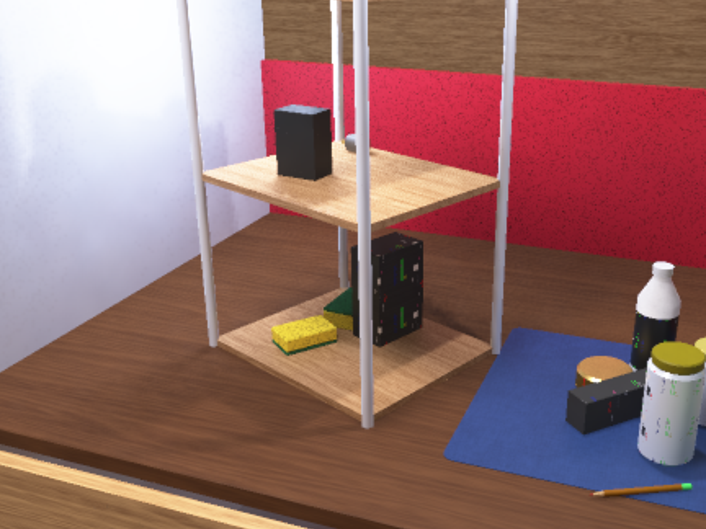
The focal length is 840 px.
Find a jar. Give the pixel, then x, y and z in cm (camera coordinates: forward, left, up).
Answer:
(672, 404), at (101.4, -40.0, -17.5)

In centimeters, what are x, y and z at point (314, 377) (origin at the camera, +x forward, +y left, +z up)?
(127.6, 5.7, -17.2)

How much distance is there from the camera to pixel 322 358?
4.374ft

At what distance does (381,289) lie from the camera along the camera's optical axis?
4.349 ft

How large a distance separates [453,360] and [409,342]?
0.306 ft

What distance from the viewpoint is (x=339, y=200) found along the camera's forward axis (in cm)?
116.5

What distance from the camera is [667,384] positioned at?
3.311ft

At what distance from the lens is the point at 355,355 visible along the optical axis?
1.34 m

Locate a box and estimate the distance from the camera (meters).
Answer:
[607, 402], 1.124 meters

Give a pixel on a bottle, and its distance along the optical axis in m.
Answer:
(656, 315), 1.210 m

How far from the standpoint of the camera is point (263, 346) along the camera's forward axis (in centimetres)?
137.6

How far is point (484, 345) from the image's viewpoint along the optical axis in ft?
4.45

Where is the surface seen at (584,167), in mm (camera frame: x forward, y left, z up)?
(1702, -481, 202)

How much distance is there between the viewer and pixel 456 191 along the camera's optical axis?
1.19 metres
